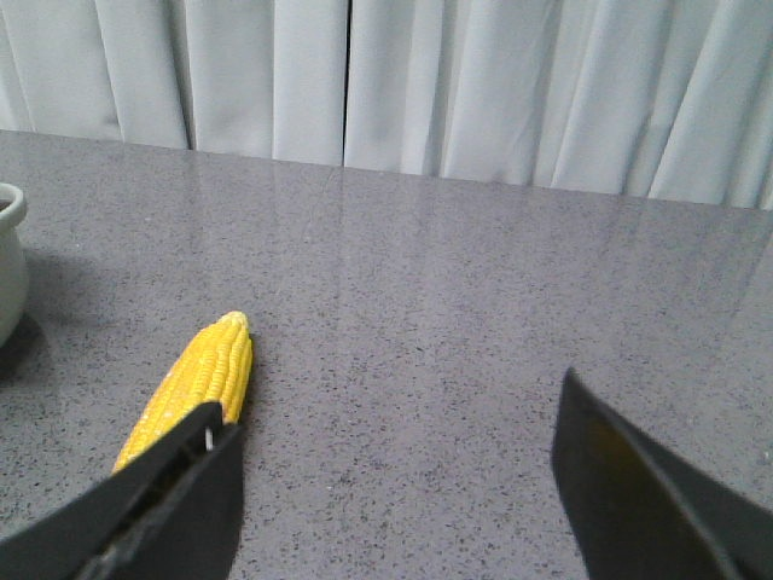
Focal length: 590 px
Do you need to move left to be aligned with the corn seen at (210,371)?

yes

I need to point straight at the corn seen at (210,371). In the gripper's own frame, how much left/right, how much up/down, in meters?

left: 0.105 and down: 0.103

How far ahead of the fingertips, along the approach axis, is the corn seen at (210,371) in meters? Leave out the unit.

0.208

